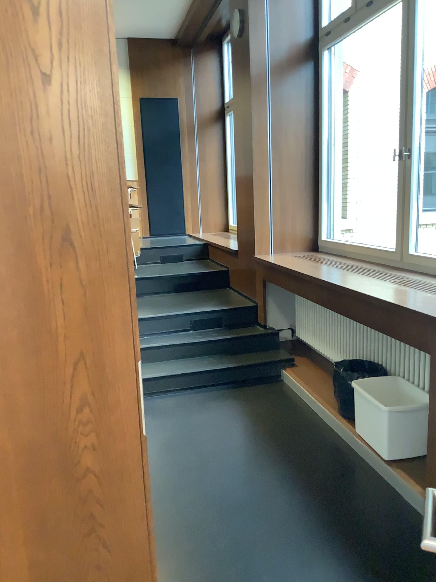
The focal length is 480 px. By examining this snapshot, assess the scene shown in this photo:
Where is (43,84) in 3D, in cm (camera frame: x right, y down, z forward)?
(-40, -46, 111)

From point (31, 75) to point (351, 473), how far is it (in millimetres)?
2435

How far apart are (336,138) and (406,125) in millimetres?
1347

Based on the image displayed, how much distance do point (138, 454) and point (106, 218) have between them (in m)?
0.65

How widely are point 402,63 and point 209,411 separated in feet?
8.69

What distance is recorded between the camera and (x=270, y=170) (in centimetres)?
439

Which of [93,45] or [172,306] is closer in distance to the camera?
[93,45]

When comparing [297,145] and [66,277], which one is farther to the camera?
[297,145]

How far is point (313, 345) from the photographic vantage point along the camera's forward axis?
430 centimetres

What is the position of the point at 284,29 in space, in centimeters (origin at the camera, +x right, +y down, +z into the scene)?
(58, -221, 419)

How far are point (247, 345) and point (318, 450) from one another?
1441mm

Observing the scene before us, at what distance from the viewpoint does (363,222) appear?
4.78m

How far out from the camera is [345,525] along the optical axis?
222cm

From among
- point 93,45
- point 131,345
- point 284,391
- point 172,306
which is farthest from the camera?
point 172,306

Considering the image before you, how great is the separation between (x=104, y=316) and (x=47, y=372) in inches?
7.9

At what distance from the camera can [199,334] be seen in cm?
434

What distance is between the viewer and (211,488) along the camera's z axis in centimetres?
252

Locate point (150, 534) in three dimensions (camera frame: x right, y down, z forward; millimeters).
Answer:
(-194, 720, 1395)

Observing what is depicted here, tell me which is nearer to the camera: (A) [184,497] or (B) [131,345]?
(B) [131,345]

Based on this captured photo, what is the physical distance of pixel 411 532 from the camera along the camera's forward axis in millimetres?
2162

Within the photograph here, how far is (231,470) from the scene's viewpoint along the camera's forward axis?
8.82 feet

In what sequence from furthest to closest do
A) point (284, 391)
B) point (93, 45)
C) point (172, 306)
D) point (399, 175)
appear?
point (172, 306), point (284, 391), point (399, 175), point (93, 45)

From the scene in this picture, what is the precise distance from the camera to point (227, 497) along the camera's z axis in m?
2.44
